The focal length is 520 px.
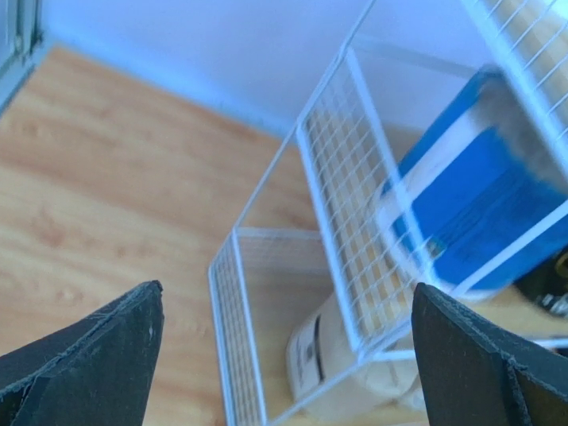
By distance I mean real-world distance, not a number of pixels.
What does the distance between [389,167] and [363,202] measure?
46mm

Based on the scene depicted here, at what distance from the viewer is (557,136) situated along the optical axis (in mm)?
205

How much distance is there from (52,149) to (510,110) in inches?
19.50

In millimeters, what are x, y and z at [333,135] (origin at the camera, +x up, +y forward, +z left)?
(57, 387, -37)

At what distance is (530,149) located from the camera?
260mm

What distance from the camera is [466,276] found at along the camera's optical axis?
307 mm

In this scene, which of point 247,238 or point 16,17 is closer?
point 247,238

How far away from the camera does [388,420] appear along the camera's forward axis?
22.05 inches

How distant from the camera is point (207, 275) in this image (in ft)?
1.882

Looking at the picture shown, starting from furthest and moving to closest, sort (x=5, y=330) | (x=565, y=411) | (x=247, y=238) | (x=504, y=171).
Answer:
(x=247, y=238), (x=5, y=330), (x=504, y=171), (x=565, y=411)

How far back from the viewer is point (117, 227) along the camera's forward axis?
1.844 ft

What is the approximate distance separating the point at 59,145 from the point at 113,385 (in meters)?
0.551

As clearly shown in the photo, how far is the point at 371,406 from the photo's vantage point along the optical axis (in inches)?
18.22

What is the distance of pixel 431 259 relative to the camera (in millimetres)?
308

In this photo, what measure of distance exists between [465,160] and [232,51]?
48.3 centimetres

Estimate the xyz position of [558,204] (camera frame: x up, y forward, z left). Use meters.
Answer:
(0.004, 0.260, -0.140)

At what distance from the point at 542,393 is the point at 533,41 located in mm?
197

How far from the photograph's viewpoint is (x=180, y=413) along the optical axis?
0.478 meters

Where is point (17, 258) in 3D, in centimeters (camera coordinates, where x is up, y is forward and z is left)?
(-4.4, 49.8, 25.8)

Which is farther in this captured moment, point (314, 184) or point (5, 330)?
point (5, 330)

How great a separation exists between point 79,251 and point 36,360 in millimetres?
474

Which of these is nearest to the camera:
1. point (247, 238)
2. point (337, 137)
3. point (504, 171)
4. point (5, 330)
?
point (504, 171)

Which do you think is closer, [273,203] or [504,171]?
[504,171]
